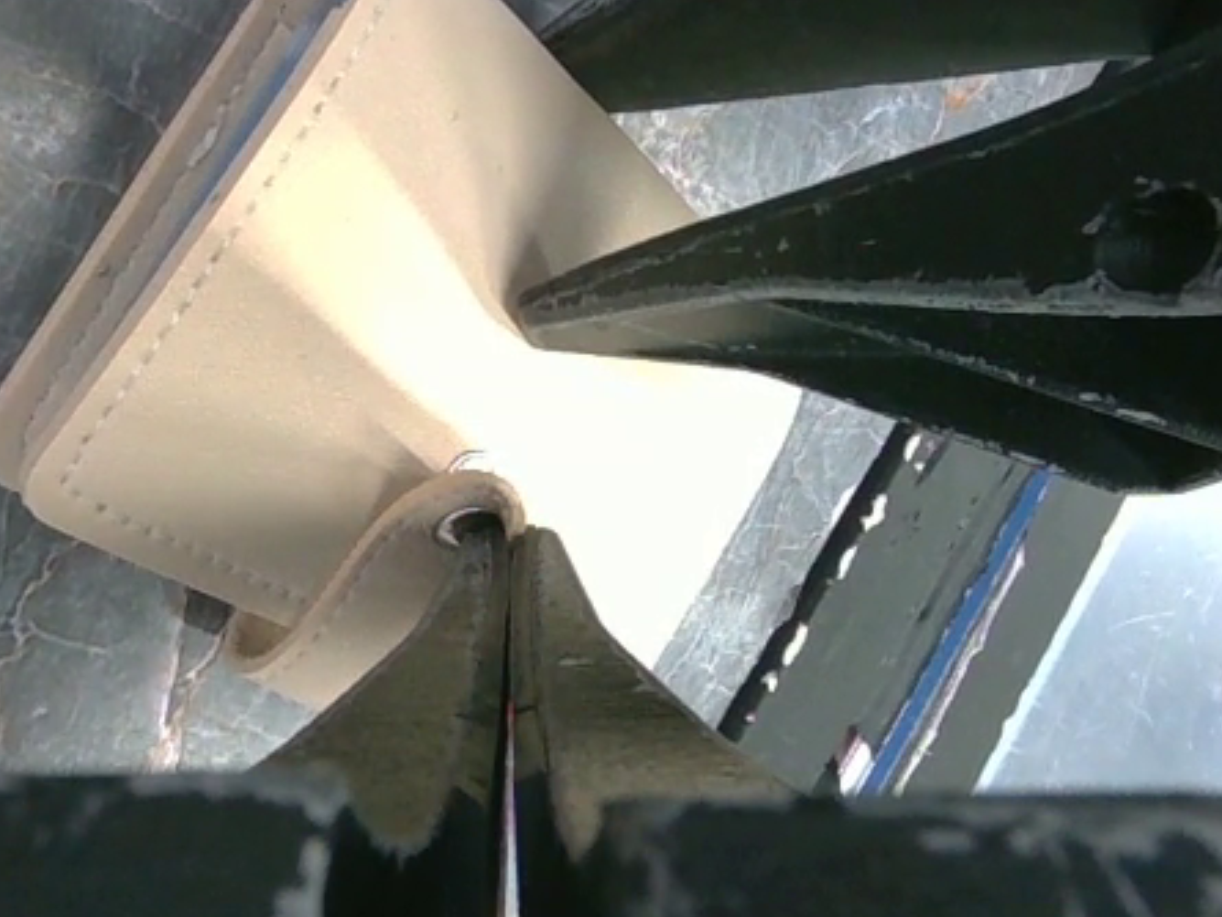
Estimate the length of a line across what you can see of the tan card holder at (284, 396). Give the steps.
True size ≈ 8.2 cm
Opposite edges: (235, 657), (599, 111)
Apparent size = √((599 - 235)² + (657 - 111)²) = 656 px
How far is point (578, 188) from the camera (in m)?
0.149
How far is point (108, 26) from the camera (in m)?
0.121
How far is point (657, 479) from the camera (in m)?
0.172
